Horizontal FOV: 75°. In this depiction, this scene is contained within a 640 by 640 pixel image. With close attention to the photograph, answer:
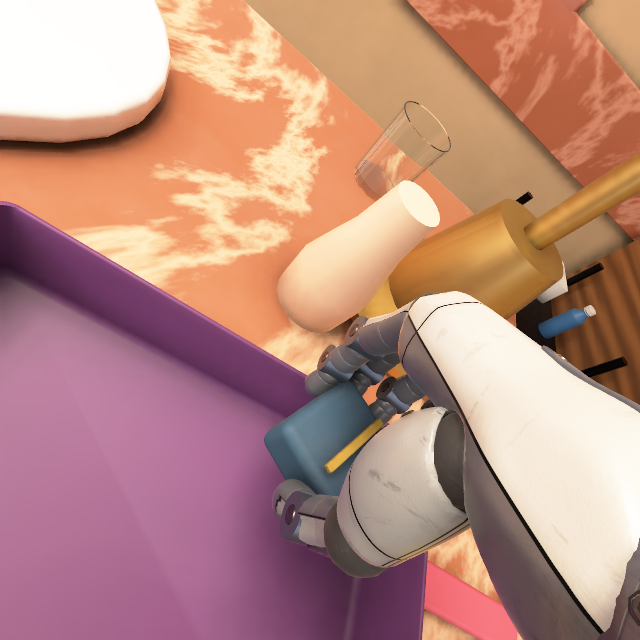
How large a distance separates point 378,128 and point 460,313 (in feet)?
1.73

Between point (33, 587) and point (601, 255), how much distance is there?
1588mm

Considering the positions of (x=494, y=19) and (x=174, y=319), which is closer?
(x=174, y=319)

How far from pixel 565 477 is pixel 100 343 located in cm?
24.1

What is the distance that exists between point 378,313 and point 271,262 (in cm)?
10.5

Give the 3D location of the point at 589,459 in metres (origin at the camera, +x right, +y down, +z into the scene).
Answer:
(0.044, 0.023, 0.067)

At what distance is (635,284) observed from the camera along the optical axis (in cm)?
114.7

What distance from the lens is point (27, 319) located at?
0.23m

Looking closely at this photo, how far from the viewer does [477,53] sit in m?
1.04

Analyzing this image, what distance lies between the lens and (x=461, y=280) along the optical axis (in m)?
0.34

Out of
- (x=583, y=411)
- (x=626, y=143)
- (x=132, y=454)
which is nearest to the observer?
(x=583, y=411)

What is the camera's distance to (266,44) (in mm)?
503

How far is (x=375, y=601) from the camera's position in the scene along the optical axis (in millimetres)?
245

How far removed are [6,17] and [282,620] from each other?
0.41 m

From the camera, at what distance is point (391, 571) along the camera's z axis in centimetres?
24.7

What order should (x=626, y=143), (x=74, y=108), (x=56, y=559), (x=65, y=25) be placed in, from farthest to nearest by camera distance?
(x=626, y=143)
(x=65, y=25)
(x=74, y=108)
(x=56, y=559)

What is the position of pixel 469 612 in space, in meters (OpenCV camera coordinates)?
(0.107, 0.209, 0.297)

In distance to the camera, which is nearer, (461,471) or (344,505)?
(461,471)

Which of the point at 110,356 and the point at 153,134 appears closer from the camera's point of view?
the point at 110,356

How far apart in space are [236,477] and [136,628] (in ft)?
0.27

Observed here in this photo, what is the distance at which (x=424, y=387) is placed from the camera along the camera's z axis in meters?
0.12

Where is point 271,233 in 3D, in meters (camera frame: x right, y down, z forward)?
(-0.043, -0.076, 0.365)

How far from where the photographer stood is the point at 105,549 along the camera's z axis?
0.20 metres
